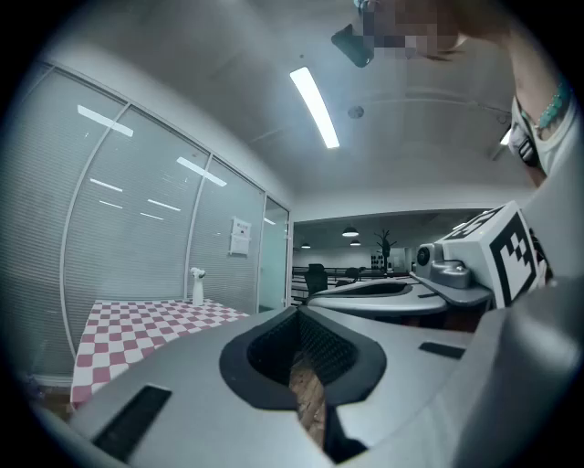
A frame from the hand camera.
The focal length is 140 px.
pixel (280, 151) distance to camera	2.52 metres.
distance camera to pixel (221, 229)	1.51 metres.
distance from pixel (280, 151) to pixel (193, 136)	1.74 metres.
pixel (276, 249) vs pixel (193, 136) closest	Pixel (193, 136).
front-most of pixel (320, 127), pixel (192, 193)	Pixel (192, 193).
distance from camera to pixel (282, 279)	2.72 metres.
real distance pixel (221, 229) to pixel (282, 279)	1.65 metres.
